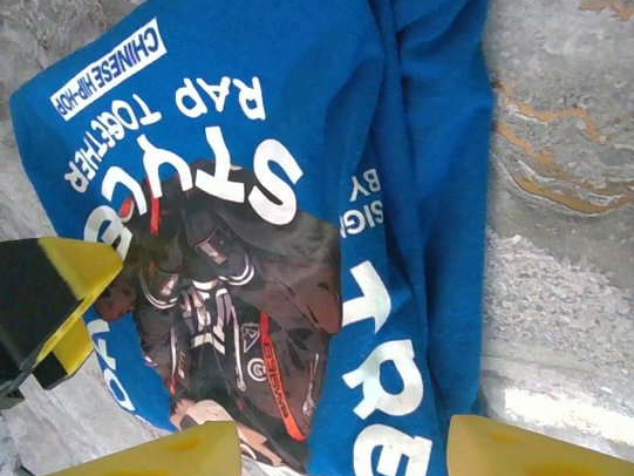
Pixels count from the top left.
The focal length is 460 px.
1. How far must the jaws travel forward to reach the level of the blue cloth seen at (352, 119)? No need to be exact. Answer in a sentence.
Projected onto the approach axis, the distance from the fingertips to the blue cloth seen at (352, 119) comes to 3 inches.
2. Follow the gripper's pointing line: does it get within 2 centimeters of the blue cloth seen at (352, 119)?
no
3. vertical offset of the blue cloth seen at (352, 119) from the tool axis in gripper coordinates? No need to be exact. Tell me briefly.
Shift 2 inches up.
